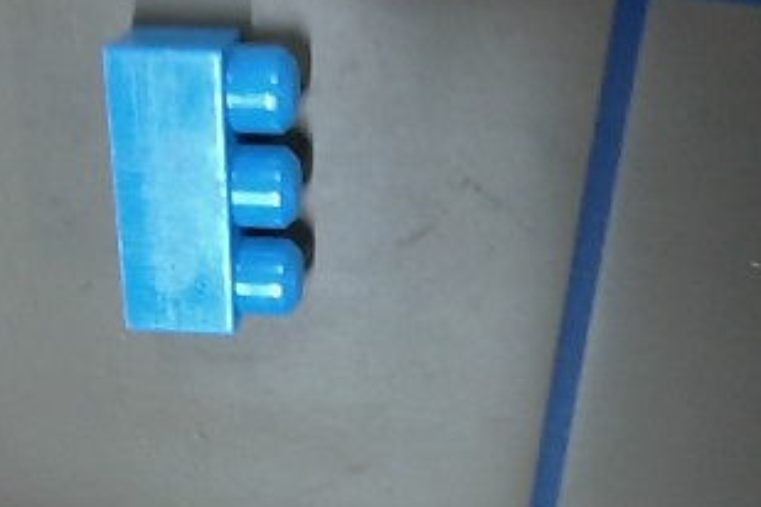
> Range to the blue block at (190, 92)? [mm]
344 mm.
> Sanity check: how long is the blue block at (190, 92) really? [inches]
3.8 in.
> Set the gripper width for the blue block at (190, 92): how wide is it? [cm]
5.9 cm.
